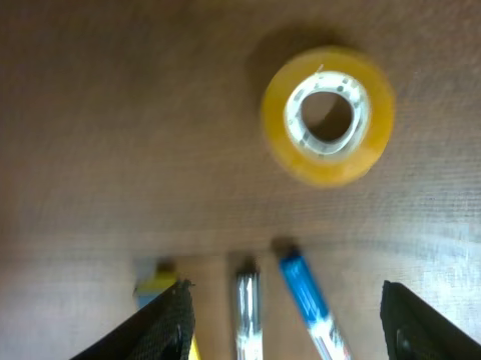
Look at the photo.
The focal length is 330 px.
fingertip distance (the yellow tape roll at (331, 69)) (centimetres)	9
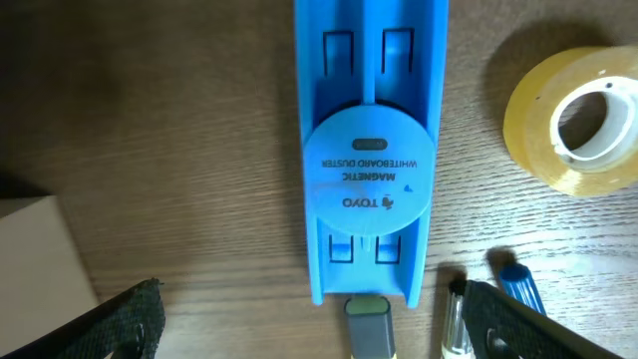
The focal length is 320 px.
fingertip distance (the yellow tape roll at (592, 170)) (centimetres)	12
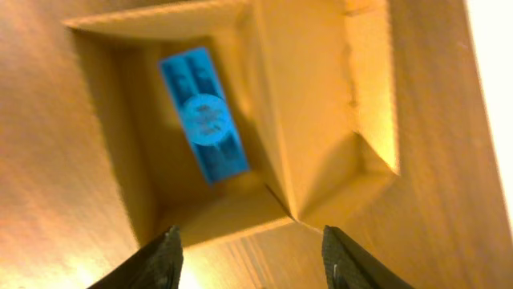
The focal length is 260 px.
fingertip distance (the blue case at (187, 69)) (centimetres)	22
